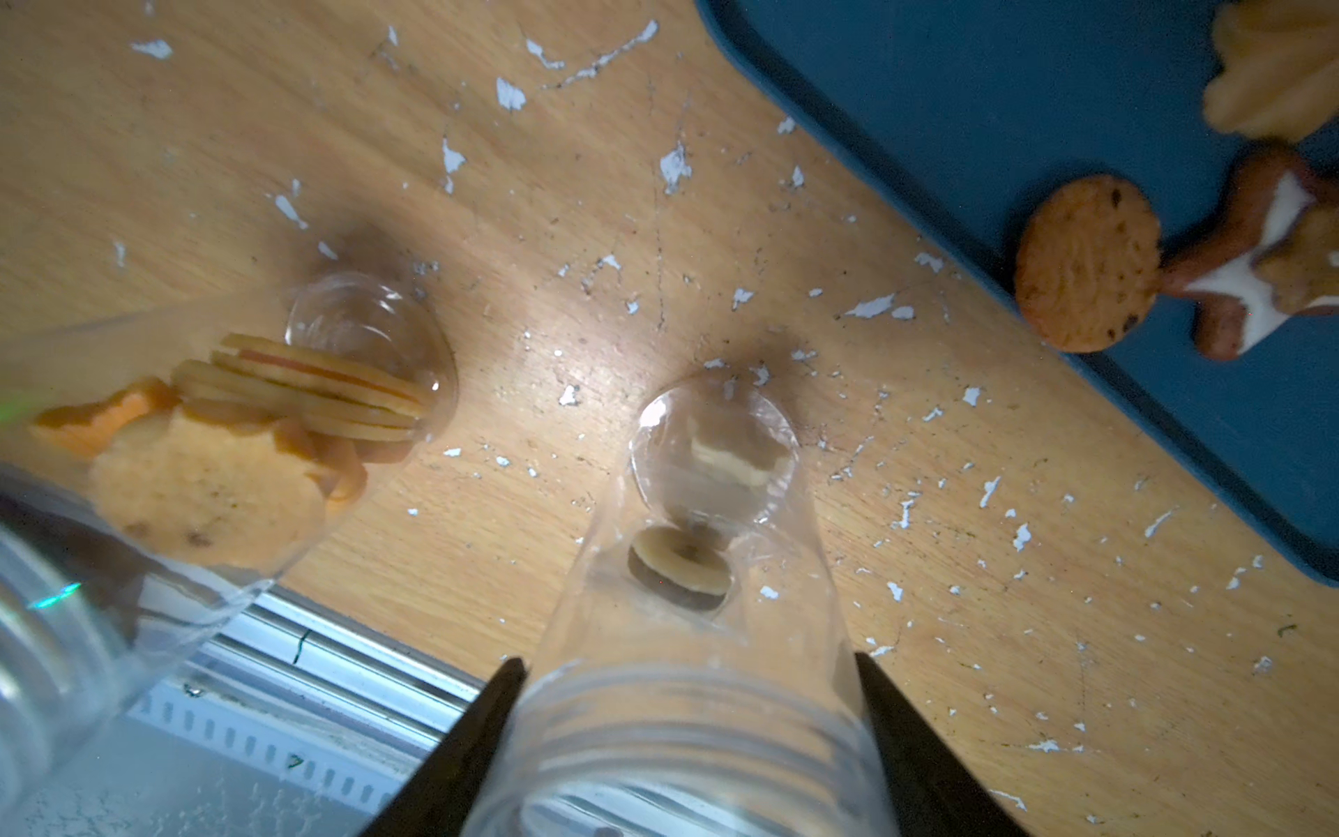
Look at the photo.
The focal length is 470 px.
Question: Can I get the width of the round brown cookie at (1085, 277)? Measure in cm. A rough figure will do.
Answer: 4 centimeters.

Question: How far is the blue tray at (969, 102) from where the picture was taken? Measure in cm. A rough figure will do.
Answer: 12 centimeters.

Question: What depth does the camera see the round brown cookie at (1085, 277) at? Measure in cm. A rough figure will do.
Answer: 12 centimeters.

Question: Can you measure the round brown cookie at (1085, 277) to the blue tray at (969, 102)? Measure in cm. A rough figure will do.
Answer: 5 centimeters.

